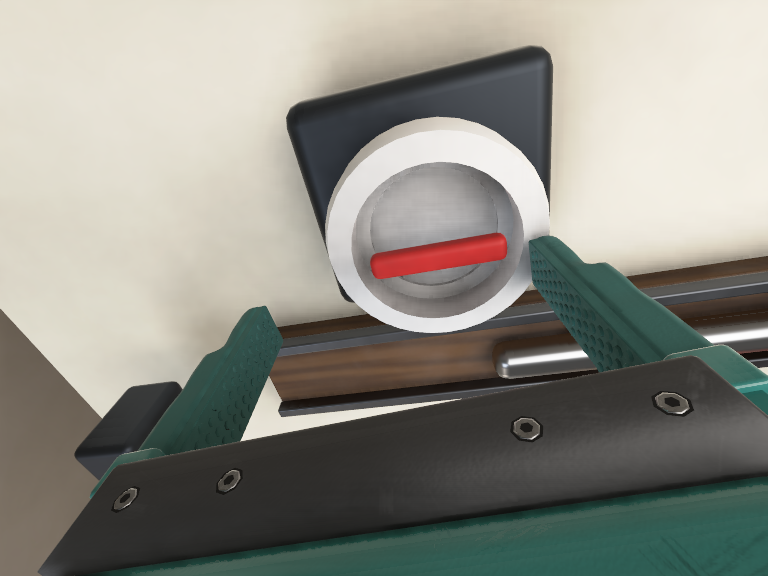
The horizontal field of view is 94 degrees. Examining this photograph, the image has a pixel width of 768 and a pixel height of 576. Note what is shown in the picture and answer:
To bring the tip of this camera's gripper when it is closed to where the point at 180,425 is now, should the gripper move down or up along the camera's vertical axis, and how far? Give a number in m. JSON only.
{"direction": "down", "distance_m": 0.035}

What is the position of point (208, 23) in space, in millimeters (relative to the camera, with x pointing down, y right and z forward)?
(-146, -97, 199)

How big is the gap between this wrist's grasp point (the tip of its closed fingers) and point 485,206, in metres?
0.053

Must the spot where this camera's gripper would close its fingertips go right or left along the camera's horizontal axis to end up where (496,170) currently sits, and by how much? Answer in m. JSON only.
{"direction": "right", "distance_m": 0.035}

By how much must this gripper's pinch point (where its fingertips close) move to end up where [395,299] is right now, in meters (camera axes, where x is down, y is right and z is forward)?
(0.003, 0.000, 0.015)

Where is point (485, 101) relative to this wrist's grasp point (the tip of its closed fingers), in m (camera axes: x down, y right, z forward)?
(-0.088, 0.041, 0.013)

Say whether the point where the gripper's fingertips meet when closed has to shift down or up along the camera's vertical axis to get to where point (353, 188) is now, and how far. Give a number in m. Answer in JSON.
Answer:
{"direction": "up", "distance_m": 0.040}

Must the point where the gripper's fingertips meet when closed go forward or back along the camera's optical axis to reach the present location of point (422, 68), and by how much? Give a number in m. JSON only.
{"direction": "forward", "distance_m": 0.052}

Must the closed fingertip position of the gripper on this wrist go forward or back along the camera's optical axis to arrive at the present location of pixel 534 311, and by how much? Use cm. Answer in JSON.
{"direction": "forward", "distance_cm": 10.1}

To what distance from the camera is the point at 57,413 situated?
3.702 ft

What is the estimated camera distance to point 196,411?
0.341 ft

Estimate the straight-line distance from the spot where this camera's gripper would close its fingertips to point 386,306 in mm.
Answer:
10

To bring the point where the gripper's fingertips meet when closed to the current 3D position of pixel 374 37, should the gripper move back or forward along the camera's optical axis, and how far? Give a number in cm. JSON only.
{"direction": "forward", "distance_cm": 4.6}

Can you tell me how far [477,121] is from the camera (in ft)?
0.558

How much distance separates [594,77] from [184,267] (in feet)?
0.997

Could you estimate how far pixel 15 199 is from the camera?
0.854 ft

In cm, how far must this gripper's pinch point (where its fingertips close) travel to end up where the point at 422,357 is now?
15.5

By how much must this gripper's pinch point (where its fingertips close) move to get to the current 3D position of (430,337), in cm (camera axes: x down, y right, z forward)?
(3.6, 3.1, 13.1)

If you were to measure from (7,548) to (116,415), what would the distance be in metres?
1.232
